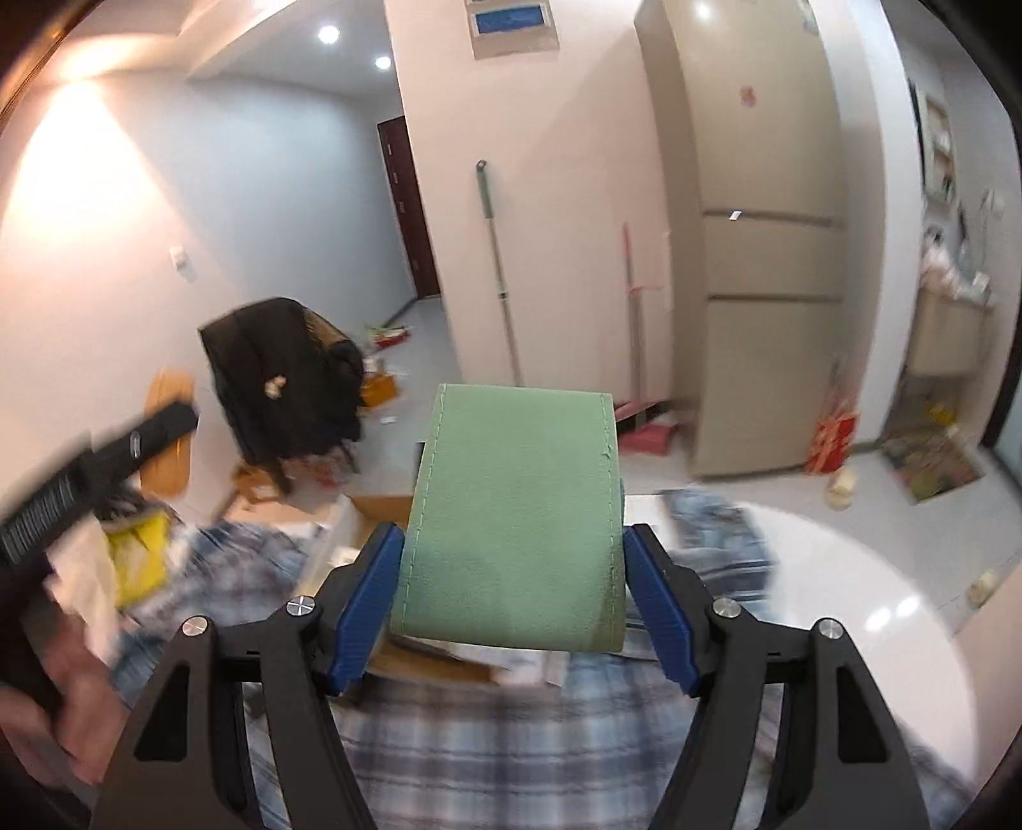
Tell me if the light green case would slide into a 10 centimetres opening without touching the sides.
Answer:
yep
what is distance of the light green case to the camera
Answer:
11.6 centimetres
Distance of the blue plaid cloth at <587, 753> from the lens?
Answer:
20.1 centimetres
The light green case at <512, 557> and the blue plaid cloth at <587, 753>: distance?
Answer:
21.6 centimetres
